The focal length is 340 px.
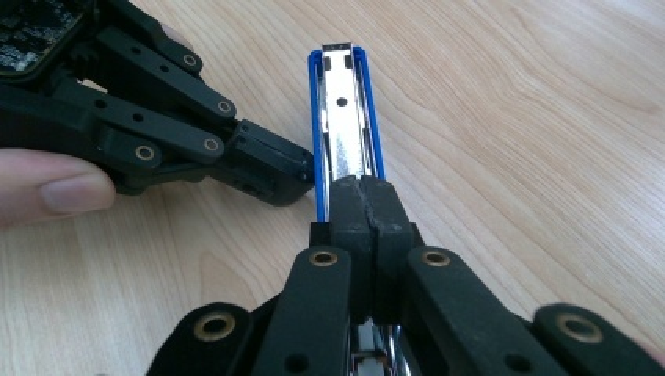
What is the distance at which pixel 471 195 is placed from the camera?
0.506 feet

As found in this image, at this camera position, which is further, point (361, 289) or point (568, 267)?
point (568, 267)

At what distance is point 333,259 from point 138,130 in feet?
0.244

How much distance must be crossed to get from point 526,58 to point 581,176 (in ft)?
0.251

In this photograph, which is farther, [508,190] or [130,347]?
[508,190]

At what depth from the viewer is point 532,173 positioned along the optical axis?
158 millimetres

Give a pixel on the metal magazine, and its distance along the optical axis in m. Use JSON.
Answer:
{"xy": [345, 118], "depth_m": 0.113}

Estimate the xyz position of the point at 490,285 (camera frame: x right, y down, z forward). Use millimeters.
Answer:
(63, 39, 136)

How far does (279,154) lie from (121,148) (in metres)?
0.053

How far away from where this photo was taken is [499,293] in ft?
0.440

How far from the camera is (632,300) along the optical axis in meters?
0.130

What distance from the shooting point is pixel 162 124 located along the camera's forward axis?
0.108 meters

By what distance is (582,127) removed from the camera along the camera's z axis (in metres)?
0.168

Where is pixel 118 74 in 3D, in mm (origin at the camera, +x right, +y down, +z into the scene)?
(-73, -39, 116)

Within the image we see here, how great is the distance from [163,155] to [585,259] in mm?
166

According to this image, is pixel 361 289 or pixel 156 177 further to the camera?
pixel 156 177

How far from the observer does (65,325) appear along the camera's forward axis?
0.137 metres

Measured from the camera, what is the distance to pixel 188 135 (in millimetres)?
112
